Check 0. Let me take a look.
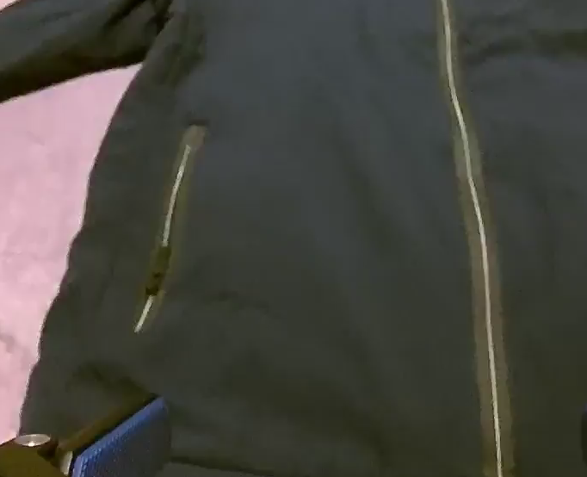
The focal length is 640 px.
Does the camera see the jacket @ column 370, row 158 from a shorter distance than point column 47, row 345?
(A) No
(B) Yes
A
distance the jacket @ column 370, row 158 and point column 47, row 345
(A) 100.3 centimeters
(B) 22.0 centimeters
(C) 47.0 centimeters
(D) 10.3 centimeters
B
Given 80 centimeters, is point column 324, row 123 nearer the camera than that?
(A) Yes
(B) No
A
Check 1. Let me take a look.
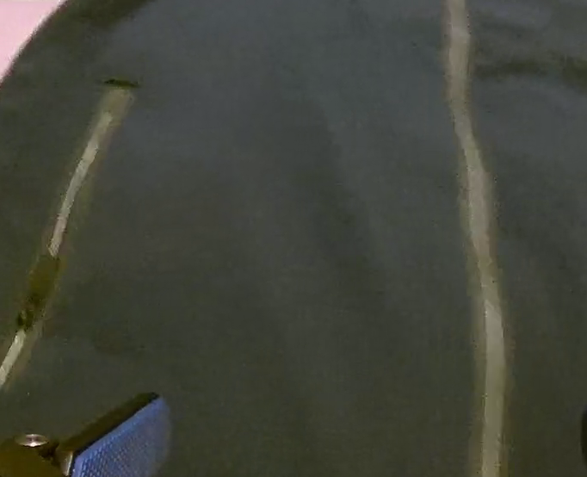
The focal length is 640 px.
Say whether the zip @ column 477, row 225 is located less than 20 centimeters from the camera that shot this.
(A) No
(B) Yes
A
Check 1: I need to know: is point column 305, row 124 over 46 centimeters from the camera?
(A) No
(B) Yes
A
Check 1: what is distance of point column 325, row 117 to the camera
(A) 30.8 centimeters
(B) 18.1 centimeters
A
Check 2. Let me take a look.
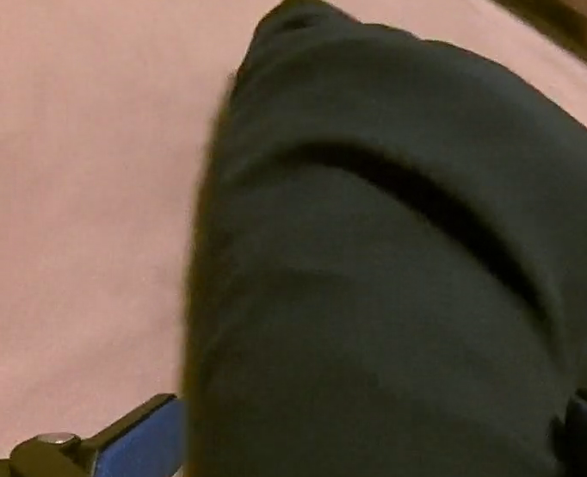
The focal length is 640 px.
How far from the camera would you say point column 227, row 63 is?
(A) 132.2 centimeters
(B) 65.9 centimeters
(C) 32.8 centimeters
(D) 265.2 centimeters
C
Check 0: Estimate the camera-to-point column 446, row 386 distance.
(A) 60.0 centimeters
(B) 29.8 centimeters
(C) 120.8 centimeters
B
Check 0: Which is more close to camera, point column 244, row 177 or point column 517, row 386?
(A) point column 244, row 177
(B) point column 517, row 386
B
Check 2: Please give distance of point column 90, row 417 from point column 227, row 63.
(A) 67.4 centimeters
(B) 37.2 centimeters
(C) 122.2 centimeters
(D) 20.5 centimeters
D
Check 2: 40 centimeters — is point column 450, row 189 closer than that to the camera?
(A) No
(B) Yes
B
